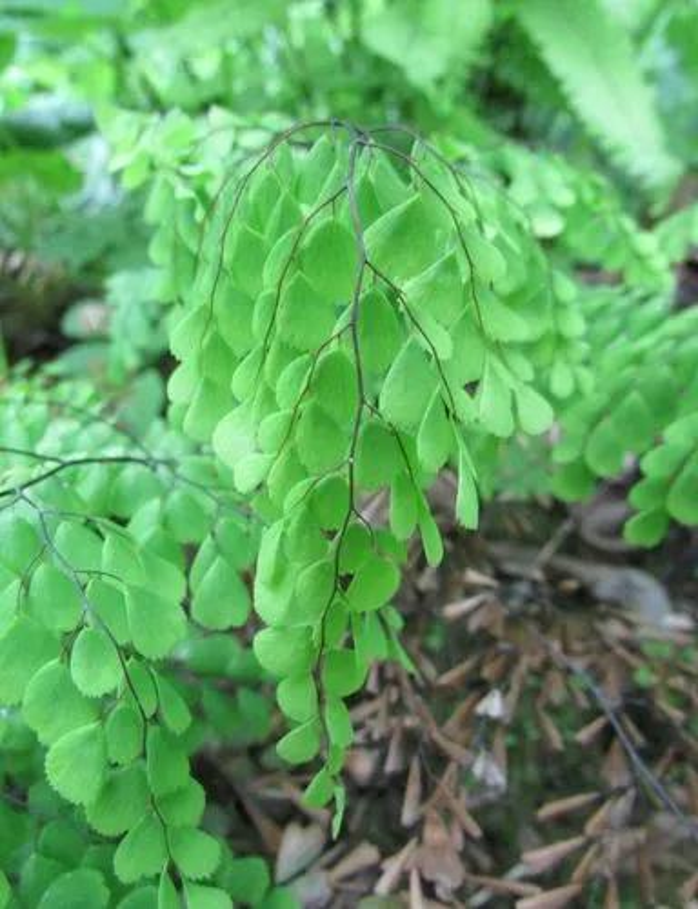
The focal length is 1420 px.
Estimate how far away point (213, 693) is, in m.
0.383
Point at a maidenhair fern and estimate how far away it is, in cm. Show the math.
Pixel: (355, 386)
Edge pixels: (306, 795), (377, 129)
Apparent span = √((377 − 306)² + (795 − 129)²) = 670 px
Real span ≈ 13.7 cm
Depth = focal length × real span / apparent span = 1420 × 13.7 / 670 = 29.0 cm
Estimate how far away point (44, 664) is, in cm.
29.7
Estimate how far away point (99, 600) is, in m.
0.307
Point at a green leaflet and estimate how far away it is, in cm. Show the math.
Pixel: (408, 388)
Edge pixels: (398, 428), (417, 340)
Apparent span = √((417 − 398)² + (428 − 340)²) = 90 px
Real span ≈ 1.7 cm
Depth = focal length × real span / apparent span = 1420 × 1.7 / 90 = 26.8 cm
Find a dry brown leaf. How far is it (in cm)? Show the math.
Pixel: (411, 795)
Edge pixels: (408, 826), (417, 755)
Apparent span = √((417 − 408)² + (826 − 755)²) = 72 px
Real span ≈ 1.9 cm
Depth = focal length × real span / apparent span = 1420 × 1.9 / 72 = 37.5 cm
